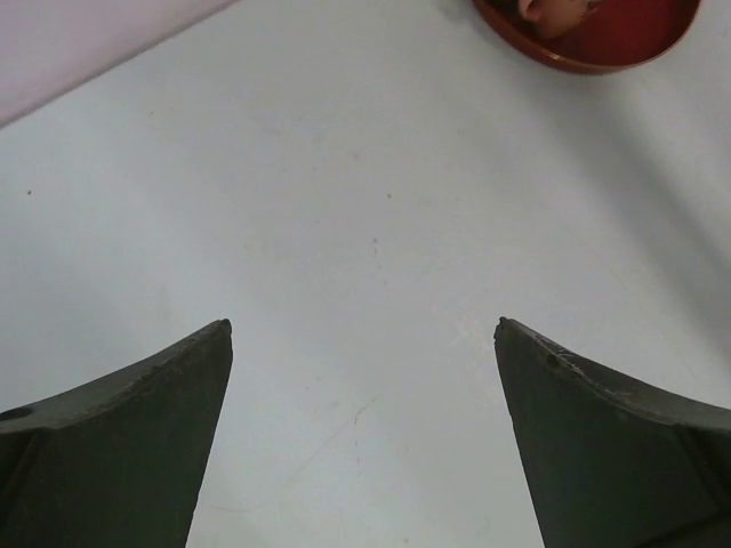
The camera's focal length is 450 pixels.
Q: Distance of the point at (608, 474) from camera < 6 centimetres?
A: no
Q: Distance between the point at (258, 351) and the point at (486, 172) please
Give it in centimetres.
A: Around 28.4 centimetres, point to point.
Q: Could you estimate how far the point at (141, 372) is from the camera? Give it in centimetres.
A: I'd estimate 9.9 centimetres.
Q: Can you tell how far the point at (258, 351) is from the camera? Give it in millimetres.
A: 396 millimetres, roughly.
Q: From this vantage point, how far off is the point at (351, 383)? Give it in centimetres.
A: It's roughly 40.5 centimetres from the lens.
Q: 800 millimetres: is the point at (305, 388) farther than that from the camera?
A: no
